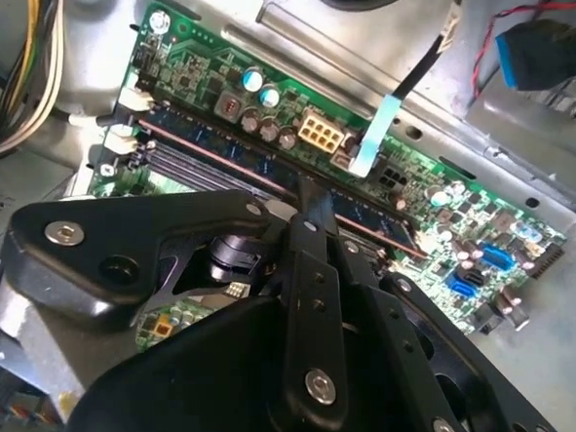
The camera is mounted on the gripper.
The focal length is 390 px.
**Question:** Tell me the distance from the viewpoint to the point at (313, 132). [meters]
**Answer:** ~0.173 meters

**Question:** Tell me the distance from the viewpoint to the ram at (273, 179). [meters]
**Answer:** ~0.161 meters

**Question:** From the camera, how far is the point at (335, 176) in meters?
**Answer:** ~0.190 meters

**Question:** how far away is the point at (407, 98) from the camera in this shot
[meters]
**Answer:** ~0.187 meters

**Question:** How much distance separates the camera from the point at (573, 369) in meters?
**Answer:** ~0.190 meters

